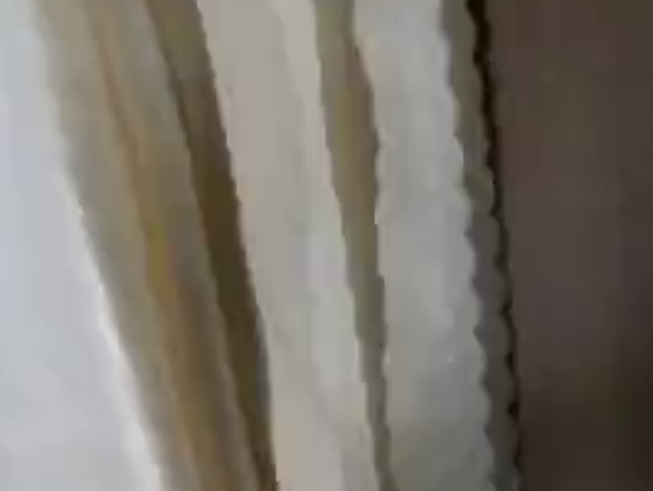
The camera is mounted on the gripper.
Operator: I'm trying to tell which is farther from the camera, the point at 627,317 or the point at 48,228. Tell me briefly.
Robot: My answer is the point at 48,228.
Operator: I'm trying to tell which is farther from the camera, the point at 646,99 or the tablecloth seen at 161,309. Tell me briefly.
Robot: My answer is the tablecloth seen at 161,309.
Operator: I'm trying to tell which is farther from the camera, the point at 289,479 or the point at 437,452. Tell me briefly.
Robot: My answer is the point at 289,479.
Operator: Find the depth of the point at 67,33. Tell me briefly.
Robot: I'd say 17.7 cm.
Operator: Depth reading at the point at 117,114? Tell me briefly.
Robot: 17.5 cm, roughly.
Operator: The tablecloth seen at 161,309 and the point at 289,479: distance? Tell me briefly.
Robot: ~4.0 cm
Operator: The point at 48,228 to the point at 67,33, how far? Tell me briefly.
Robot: ~4.3 cm
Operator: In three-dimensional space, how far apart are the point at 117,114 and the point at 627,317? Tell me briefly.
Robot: They're about 10.0 cm apart.
